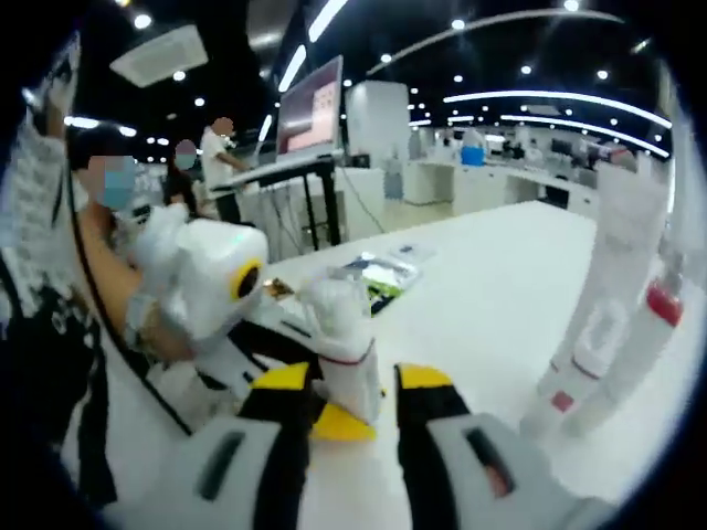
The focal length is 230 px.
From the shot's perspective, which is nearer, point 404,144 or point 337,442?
point 337,442

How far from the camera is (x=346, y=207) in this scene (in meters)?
1.937

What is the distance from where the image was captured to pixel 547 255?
1.126 ft

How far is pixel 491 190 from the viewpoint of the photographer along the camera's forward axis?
2151 millimetres

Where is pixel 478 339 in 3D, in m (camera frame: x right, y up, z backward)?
(0.132, -0.080, -0.210)

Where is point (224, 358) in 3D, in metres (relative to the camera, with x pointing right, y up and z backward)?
(-0.083, -0.061, -0.122)

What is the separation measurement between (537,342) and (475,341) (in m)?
0.078

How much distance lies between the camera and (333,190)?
685mm

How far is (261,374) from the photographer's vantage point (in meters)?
0.129

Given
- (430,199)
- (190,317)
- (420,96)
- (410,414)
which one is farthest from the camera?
(420,96)

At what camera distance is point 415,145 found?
3.547 meters

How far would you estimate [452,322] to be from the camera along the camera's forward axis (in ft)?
0.783

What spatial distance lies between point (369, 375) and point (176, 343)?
0.128 metres

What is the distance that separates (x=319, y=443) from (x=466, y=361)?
149 millimetres

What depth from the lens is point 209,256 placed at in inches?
4.03

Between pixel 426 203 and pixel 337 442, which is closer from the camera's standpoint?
pixel 337 442

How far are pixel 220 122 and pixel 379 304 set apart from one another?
2.092 m
